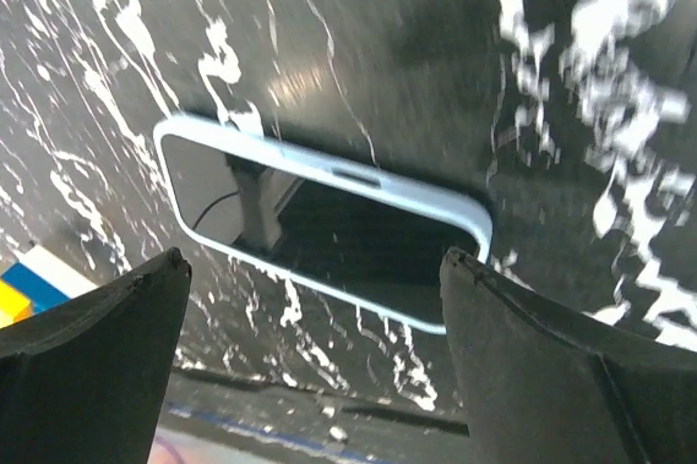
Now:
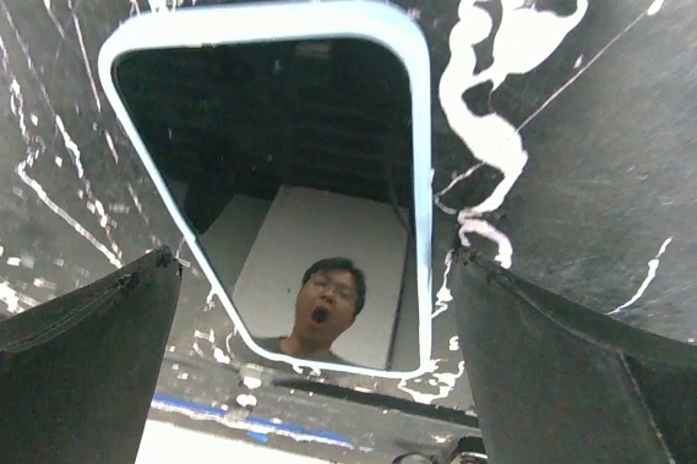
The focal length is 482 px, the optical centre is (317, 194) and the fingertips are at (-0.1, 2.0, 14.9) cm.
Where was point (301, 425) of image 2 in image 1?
[390, 460]
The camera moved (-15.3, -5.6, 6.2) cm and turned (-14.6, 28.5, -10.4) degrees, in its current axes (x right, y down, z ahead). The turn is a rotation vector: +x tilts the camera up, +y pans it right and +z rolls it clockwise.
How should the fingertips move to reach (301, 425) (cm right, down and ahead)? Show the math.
Same point in image 1: (390, 460)
Lens distortion: small
Without the rotation = (390, 460) rotated by (14.6, -28.5, 10.4) degrees = (109, 315)
Disparity in x = 109 - 301 = -192 px
Pixels from centre = 109 - 317 = -208 px
Depth = (focal length * move right - pixels from centre * move ahead) / disparity = (482 * (-15.3) - (-208) * 6.2) / (-192) = (-7374.6 - (-1289.6)) / (-192) = -6085 / (-192) = 31.7 cm
Right of the camera = (x - centre x) * depth / focal length = (301 - 317) * 31.7 / 482 = -1.1 cm
Down from the camera = (y - centre y) * depth / focal length = (425 - 194) * 31.7 / 482 = 15.2 cm
Offset = (right, down, depth) - fingertips = (-1.1, 15.2, 31.7) - (-0.1, 2.0, 14.9) = (-1.0, 13.2, 16.8) cm
Between the fingers? no
